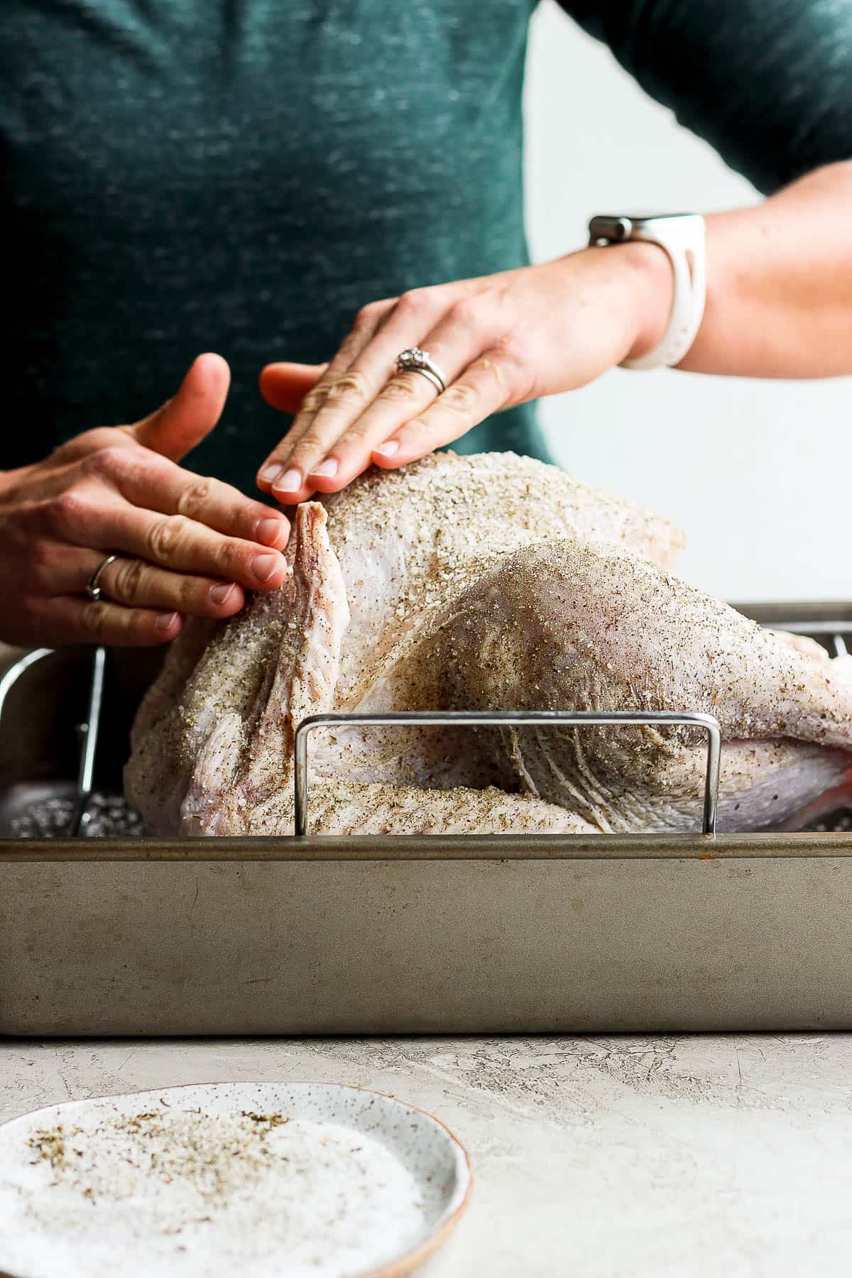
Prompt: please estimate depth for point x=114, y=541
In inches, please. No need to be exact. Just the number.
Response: 31

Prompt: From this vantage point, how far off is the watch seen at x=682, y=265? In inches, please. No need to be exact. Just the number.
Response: 36

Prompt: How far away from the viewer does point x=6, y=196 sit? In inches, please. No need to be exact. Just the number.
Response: 39

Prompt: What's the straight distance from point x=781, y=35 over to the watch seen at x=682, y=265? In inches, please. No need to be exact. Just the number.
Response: 6

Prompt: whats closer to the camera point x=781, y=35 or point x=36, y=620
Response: point x=36, y=620

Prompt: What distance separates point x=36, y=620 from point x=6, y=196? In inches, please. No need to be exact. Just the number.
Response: 11

